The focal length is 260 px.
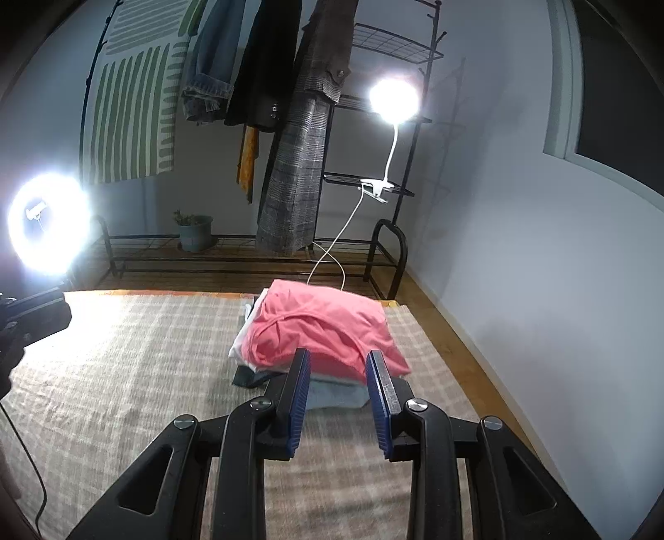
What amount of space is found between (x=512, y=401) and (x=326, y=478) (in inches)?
37.35

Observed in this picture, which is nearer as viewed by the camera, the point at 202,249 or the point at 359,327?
the point at 359,327

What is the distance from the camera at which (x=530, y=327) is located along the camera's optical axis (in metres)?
0.751

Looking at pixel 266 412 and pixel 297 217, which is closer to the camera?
pixel 266 412

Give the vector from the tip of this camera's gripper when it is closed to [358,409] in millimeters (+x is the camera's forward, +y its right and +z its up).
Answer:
(232, 36, -156)

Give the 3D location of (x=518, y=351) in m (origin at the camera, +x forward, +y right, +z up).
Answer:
(0.796, 0.736, -0.261)

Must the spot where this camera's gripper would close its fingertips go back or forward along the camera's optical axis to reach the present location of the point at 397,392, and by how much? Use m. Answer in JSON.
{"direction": "back", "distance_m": 0.041}

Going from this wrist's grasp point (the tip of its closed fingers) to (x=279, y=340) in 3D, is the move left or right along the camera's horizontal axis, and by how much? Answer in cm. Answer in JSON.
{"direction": "left", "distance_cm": 8.4}

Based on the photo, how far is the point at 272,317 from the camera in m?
0.395

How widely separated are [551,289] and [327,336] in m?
0.827

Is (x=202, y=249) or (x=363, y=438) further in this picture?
(x=202, y=249)

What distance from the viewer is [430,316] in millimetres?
1277

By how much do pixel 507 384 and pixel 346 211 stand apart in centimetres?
127.0

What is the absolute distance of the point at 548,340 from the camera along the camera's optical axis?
66.1 centimetres

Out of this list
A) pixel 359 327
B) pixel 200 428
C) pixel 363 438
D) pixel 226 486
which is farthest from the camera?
pixel 359 327

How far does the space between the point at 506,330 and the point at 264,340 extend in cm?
97.7

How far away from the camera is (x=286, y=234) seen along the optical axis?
30.33 inches

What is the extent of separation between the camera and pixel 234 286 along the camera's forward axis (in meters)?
1.133

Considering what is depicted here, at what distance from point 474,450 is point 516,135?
46.58 inches

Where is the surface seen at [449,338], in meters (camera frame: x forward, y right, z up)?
(1.150, 0.566, -0.259)

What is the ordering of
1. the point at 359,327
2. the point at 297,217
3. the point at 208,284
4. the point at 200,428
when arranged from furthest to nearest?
the point at 208,284 → the point at 297,217 → the point at 359,327 → the point at 200,428

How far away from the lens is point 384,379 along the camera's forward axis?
0.318 feet

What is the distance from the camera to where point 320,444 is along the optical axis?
0.981 feet

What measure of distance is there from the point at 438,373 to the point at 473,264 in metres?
0.806

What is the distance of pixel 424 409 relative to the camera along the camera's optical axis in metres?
0.074

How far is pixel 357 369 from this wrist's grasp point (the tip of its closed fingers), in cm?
25.3

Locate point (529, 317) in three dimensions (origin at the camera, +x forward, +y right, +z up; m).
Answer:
(0.759, 0.745, -0.121)
